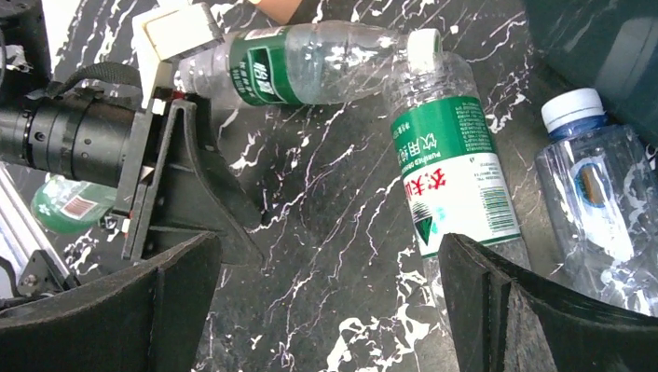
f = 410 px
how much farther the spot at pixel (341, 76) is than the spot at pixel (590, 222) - 3.1 inches
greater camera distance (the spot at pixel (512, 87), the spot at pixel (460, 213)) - the spot at pixel (512, 87)
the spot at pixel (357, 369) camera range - 12.4 inches
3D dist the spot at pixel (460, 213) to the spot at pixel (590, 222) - 3.1 inches
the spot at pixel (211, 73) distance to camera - 13.9 inches
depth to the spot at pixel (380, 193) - 12.7 inches
